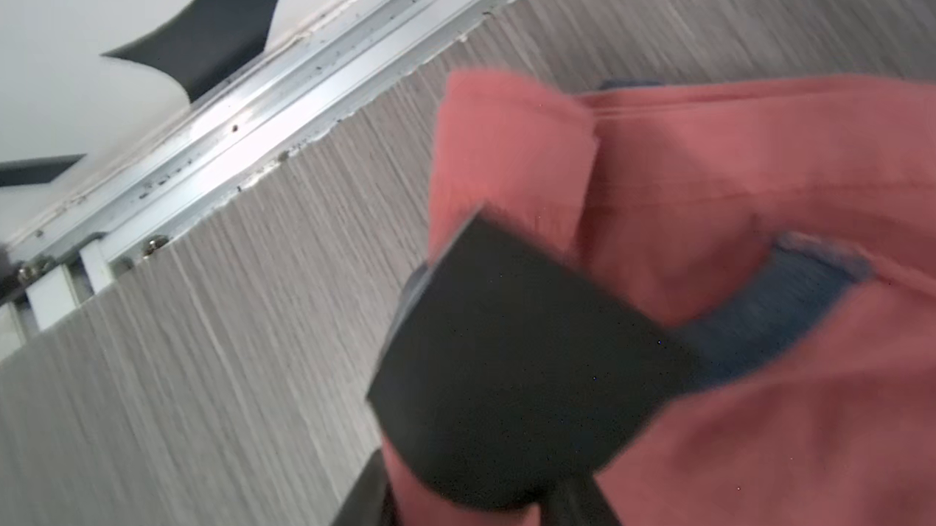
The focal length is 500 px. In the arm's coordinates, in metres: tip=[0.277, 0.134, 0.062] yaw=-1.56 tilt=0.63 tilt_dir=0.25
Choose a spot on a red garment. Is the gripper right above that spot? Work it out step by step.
Red garment: pixel (822, 496)
Going straight down, the gripper lands at: (485, 414)
Offset right in the image ≈ 0.086 m
Offset up in the image ≈ -0.016 m
Image right, in the arm's axes = (cos(yaw), sin(yaw)) = (cos(-1.56), sin(-1.56)) = (0.011, -1.000)
Image up, in the arm's axes = (-sin(yaw), cos(yaw)) = (1.000, 0.011)
Move = offset right × image right + offset up × image up = 0.086 × (0.011, -1.000) + (-0.016) × (1.000, 0.011) = (-0.015, -0.086) m
Goal = tip + move = (0.277, 0.134) + (-0.015, -0.086) = (0.262, 0.048) m
Length of the move = √((-0.015)² + (-0.086)²) = 0.087 m
Lined up (within 0.02 m)? 0.087 ≥ 0.02, so no
